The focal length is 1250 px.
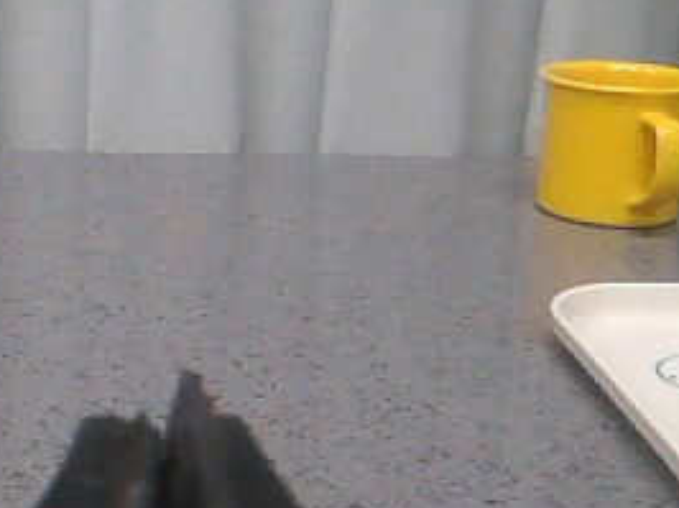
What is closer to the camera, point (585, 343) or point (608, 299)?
point (585, 343)

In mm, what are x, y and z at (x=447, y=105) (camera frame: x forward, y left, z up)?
(734, -62, 85)

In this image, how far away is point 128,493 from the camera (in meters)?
0.100

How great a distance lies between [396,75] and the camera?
0.721m

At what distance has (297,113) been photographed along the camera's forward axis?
0.730m

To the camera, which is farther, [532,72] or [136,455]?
[532,72]

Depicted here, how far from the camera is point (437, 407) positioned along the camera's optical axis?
409 mm

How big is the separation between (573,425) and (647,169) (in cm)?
22.3

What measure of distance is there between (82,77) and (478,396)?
14.53 inches

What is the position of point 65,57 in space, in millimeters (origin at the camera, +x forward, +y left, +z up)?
(694, 155, 112)

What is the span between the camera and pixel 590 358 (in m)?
0.421

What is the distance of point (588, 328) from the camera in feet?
1.560

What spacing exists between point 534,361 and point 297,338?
0.271 ft

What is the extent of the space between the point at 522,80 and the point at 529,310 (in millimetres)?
282

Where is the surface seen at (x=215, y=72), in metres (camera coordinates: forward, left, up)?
(0.703, 0.070, 0.103)

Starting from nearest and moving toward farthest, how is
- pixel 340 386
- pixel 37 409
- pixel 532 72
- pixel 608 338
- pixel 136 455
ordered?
pixel 136 455
pixel 37 409
pixel 340 386
pixel 608 338
pixel 532 72

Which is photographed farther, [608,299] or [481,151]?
[481,151]

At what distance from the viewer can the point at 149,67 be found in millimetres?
695

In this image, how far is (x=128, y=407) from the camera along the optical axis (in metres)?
0.393

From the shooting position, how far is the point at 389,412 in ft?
1.319

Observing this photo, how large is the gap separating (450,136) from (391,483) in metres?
0.409

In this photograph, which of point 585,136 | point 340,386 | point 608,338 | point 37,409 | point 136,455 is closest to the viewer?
point 136,455

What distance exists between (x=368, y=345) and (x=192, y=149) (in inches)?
11.54
